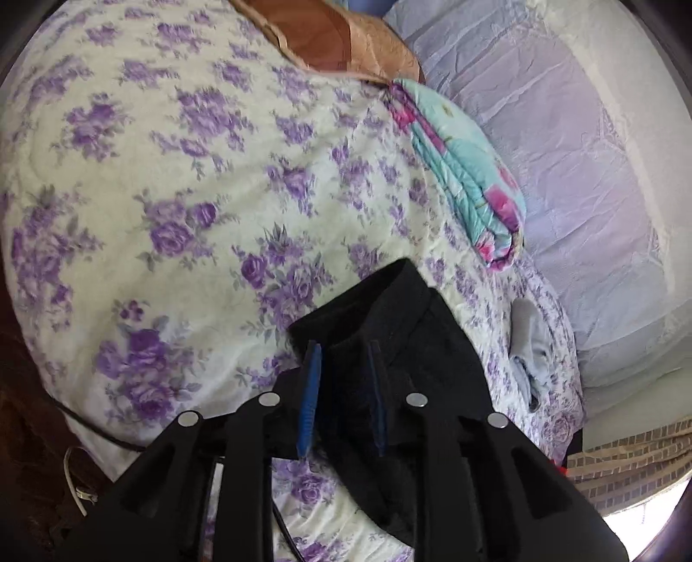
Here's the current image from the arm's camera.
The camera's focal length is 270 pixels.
From the lens, the point at [445, 132] is about 43 centimetres away.
The additional distance from the camera to the point at [494, 382], beyond the point at [250, 133], is 20 centimetres.
Measured point to point, the point at [445, 132] and the point at [494, 382] are 47 centimetres apart.
Comparing the point at [311, 405] with the point at [262, 112], the object at greater depth is the point at [262, 112].
The z-distance from the camera to the point at [225, 123] is 17 centimetres.
The camera is separated from the point at [267, 400] by 8 centimetres.
